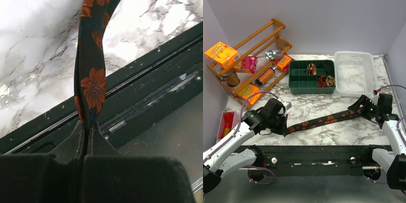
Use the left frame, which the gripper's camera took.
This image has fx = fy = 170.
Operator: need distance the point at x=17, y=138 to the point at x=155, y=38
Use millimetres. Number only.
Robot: 281
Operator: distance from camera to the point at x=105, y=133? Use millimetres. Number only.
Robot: 322
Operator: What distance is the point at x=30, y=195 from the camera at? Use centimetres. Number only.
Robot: 2.9
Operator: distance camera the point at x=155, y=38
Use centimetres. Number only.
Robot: 28.4
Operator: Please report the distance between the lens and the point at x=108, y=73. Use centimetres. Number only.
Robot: 27.4
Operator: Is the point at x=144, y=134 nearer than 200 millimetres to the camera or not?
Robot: no
